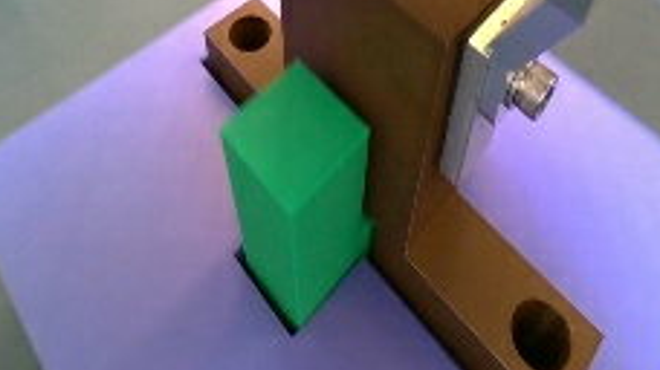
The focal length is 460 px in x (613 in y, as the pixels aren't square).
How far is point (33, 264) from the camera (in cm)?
16.1
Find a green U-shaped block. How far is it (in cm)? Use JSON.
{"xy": [296, 154], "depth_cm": 12.2}
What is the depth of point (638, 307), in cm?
16.7
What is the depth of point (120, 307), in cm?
15.6
